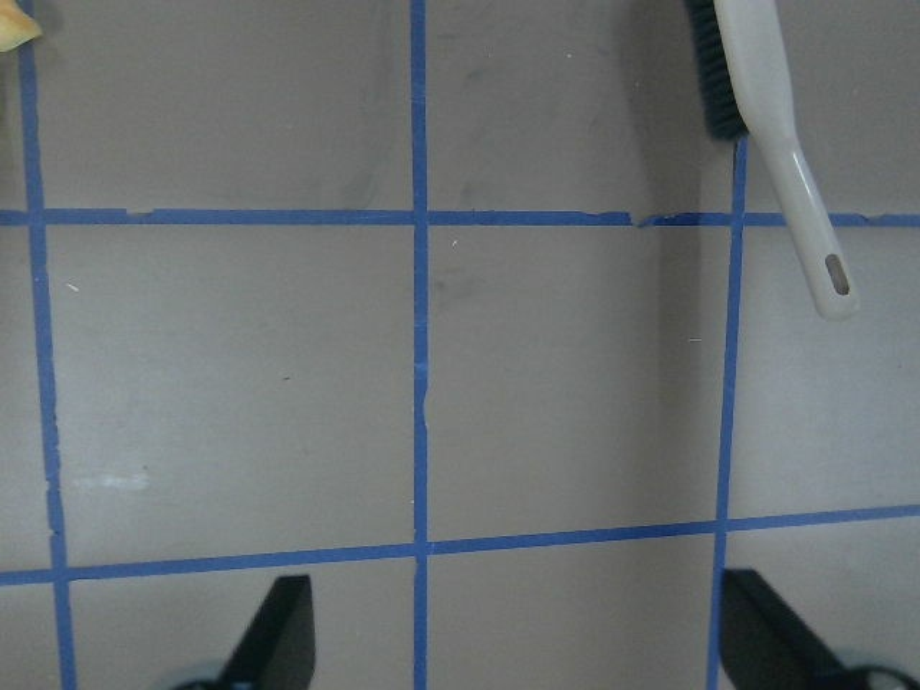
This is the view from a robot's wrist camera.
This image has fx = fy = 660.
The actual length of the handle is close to 0.125 m.
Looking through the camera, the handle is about 0.425 m away.
